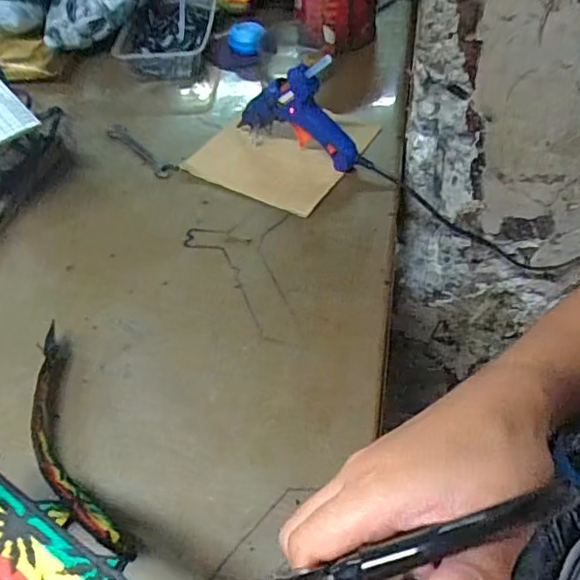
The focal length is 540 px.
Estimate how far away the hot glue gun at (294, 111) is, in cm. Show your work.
Edges: (315, 62), (347, 172)
Real span across the view ≈ 11.4 cm
Span in pixels = √((347 - 315)² + (172 - 62)²) = 115 px
Depth = focal length · real span / span in pixels = 540 · 11.4 / 115 = 53.5 cm
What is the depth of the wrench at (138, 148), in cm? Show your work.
Edges: (108, 128), (170, 174)
Real span across the view ≈ 8.6 cm
Span in pixels = √((170 - 108)² + (174 - 128)²) = 77 px
Depth = focal length · real span / span in pixels = 540 · 8.6 / 77 = 60.3 cm
